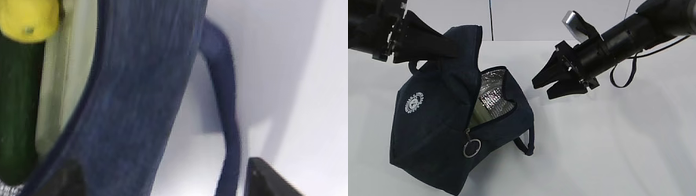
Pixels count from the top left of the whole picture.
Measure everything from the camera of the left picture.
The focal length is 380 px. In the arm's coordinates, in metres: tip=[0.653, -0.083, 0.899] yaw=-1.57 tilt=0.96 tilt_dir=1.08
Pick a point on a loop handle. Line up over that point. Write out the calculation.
Loop handle: at (226, 134)
Spot straight below the gripper: (337, 149)
Gap right in the picture ≈ -0.070 m
Gap up in the picture ≈ 0.002 m
Picture right, in the arm's axes = (cos(yaw), sin(yaw)) = (cos(-1.57), sin(-1.57)) = (0.001, -1.000)
Picture up, in the arm's axes = (-sin(yaw), cos(yaw)) = (1.000, 0.001)
Move = gap right × picture right + gap up × picture up = -0.070 × (0.001, -1.000) + 0.002 × (1.000, 0.001) = (0.002, 0.070) m
New position = tip + move = (0.653, -0.083) + (0.002, 0.070) = (0.655, -0.013) m
Distance to move = √(0.002² + 0.070²) = 0.070 m
Already lined up (within 0.02 m)? 0.070 ≥ 0.02, so no
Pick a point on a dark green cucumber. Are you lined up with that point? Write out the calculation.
Dark green cucumber: at (13, 114)
Spot straight below the gripper: (337, 149)
Gap right in the picture ≈ -0.216 m
Gap up in the picture ≈ 0.012 m
Picture right, in the arm's axes = (cos(yaw), sin(yaw)) = (cos(-1.57), sin(-1.57)) = (0.001, -1.000)
Picture up, in the arm's axes = (-sin(yaw), cos(yaw)) = (1.000, 0.001)
Move = gap right × picture right + gap up × picture up = -0.216 × (0.001, -1.000) + 0.012 × (1.000, 0.001) = (0.012, 0.216) m
New position = tip + move = (0.653, -0.083) + (0.012, 0.216) = (0.665, 0.133) m
Distance to move = √(0.012² + 0.216²) = 0.216 m
Lined up (within 0.02 m)? 0.216 ≥ 0.02, so no
